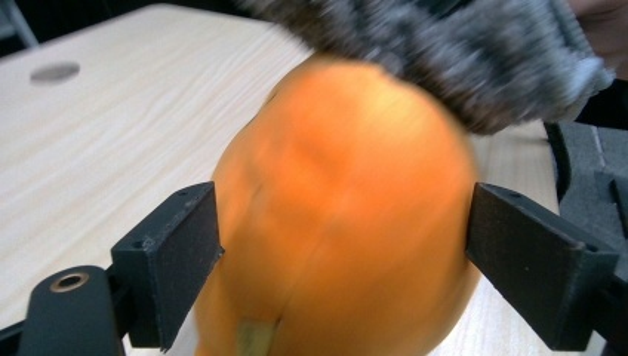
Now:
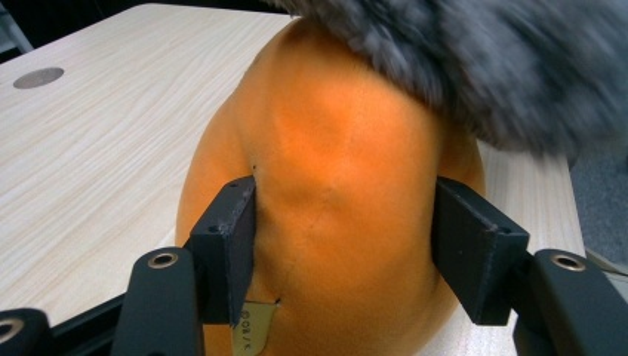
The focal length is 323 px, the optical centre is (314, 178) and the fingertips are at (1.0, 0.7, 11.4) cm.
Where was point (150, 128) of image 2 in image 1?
[168, 131]
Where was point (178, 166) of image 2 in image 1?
[195, 171]
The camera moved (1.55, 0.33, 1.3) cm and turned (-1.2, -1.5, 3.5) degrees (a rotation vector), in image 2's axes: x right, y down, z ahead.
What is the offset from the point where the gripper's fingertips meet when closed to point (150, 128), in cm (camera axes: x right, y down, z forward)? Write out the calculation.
Same point in image 1: (168, 131)
Lens distortion: small
Corrected for the turn = (168, 131) rotated by (1.2, 1.5, -3.5) degrees = (175, 133)
Disparity in x = 175 - 150 = 25 px
Pixels from centre = 175 - 314 = -139 px
Depth = (focal length * move right - pixels from centre * move ahead) / disparity = (323 * 1.55 - (-139) * 1.3) / 25 = (500.65 - (-180.7)) / 25 = 681.35 / 25 = 27.3 cm
Right of the camera ≈ -14.0 cm
Down from the camera ≈ -4.3 cm
Offset = (right, down, depth) - fingertips = (-14.0, -4.3, 27.3) - (1.0, 0.7, 11.4) = (-15.0, -5.0, 15.9) cm
Between the fingers? no
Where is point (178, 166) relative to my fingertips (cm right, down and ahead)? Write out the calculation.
Same point in image 1: (195, 171)
Lens distortion: small
Corrected for the turn = (195, 171) rotated by (1.2, 1.5, -3.5) degrees = (204, 171)
Disparity in x = 204 - 178 = 26 px
Pixels from centre = 204 - 314 = -110 px
Depth = (focal length * move right - pixels from centre * move ahead) / disparity = (323 * 1.55 - (-110) * 1.3) / 26 = (500.65 - (-143)) / 26 = 643.65 / 26 = 24.8 cm
Right of the camera = (x - centre x) * depth / focal length = (178 - 314) * 24.8 / 323 = -10.4 cm
Down from the camera = (y - centre y) * depth / focal length = (166 - 178) * 24.8 / 323 = -0.9 cm
Offset = (right, down, depth) - fingertips = (-10.4, -0.9, 24.8) - (1.0, 0.7, 11.4) = (-11.4, -1.6, 13.4) cm
Between the fingers? no
